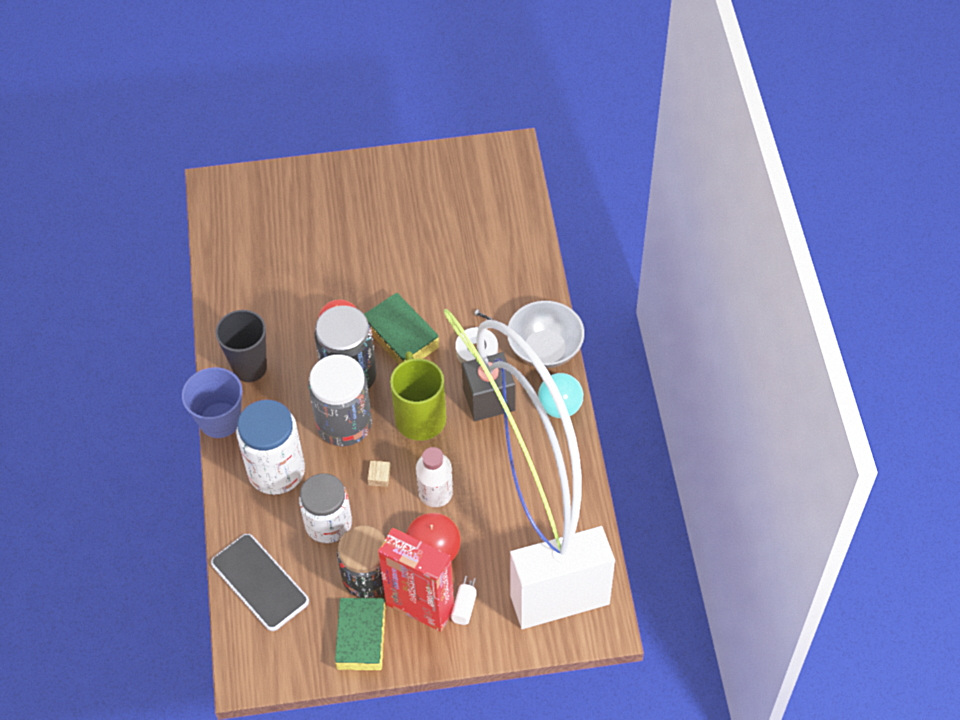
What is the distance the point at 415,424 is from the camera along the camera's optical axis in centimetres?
242.4

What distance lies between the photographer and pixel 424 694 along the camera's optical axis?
114.17 inches

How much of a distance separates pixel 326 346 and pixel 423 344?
0.180 meters

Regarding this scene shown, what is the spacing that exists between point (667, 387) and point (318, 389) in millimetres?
929

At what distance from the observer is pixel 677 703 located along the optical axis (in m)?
2.883

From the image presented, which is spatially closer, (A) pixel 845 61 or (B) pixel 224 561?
(B) pixel 224 561

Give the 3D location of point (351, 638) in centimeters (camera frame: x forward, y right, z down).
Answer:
(226.3, -17.7, 38.4)

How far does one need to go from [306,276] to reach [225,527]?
1.499ft

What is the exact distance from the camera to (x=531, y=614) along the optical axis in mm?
2263

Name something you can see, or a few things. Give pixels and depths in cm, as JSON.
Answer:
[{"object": "bottle", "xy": [434, 478], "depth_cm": 233.8}, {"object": "sponge", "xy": [401, 329], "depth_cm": 253.2}]

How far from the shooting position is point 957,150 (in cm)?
354.7

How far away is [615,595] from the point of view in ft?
7.621

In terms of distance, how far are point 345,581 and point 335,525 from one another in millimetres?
82

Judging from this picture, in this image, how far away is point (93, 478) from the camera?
314.6 cm

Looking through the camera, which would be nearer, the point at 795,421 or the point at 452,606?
the point at 795,421

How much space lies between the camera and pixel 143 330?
3.328 metres

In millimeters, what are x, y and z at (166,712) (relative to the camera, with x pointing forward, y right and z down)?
(2890, -551, 620)

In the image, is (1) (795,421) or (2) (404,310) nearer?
(1) (795,421)
